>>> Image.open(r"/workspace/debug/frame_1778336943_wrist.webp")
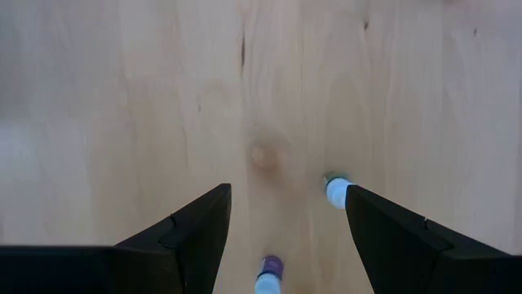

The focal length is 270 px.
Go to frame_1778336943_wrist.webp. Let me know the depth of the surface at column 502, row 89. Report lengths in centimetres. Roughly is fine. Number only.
17
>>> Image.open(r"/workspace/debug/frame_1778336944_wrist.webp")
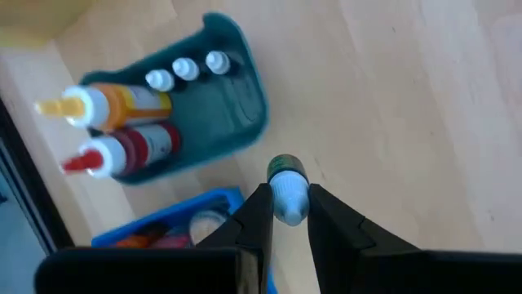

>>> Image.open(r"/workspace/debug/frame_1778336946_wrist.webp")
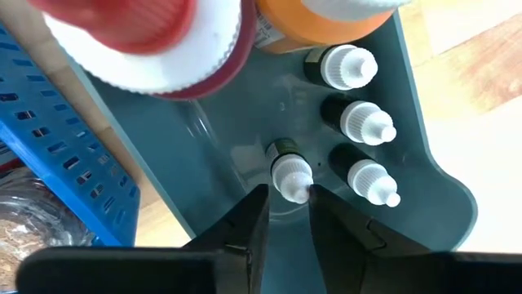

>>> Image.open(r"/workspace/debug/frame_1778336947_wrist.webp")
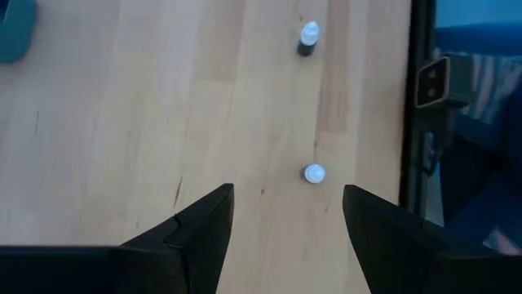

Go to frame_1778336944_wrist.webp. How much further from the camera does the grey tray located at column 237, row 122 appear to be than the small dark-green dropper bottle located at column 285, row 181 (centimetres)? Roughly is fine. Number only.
15
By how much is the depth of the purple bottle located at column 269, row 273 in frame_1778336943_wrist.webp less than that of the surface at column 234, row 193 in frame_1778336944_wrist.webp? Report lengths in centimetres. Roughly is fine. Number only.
5
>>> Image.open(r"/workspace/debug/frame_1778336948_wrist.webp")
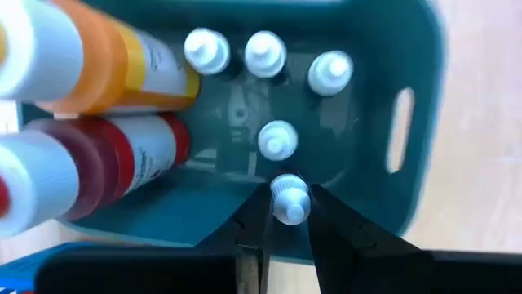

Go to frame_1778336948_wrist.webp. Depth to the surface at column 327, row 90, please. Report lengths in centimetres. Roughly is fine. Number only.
11
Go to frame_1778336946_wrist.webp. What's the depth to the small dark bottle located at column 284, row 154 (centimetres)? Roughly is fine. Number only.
13
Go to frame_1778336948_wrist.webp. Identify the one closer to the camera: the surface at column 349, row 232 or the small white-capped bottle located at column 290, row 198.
surface at column 349, row 232
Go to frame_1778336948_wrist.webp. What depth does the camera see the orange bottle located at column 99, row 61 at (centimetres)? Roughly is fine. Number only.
8
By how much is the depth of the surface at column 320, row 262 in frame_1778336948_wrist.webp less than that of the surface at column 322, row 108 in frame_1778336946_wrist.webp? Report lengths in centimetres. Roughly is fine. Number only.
6
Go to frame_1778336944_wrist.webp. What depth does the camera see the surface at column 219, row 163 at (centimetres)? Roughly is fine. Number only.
27
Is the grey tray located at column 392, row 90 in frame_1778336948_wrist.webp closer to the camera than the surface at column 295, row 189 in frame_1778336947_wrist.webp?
yes
